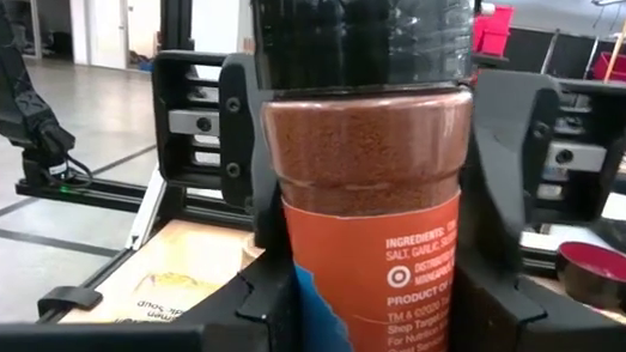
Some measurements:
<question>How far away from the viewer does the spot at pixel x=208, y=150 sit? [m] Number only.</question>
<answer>0.171</answer>
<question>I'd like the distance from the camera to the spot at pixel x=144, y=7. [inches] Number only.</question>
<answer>202.6</answer>
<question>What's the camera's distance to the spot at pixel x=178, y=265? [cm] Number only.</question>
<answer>54.4</answer>
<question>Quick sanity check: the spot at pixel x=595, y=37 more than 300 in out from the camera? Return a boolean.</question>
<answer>False</answer>
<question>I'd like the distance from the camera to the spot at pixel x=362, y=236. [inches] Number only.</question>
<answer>2.7</answer>
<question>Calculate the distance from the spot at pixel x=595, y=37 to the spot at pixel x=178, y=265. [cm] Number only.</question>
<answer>522.5</answer>
